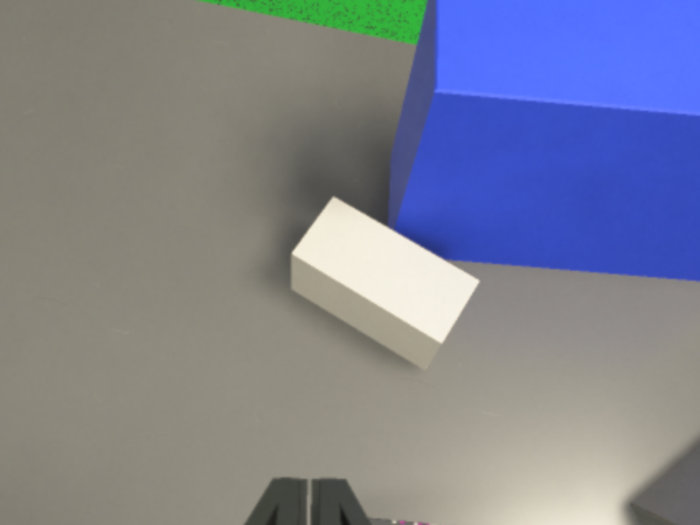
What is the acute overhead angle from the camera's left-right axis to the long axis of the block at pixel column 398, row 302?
About 32°
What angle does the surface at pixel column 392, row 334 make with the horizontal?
About 90°
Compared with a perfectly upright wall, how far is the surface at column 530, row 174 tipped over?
About 0°
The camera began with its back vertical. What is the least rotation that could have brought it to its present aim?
About 65°
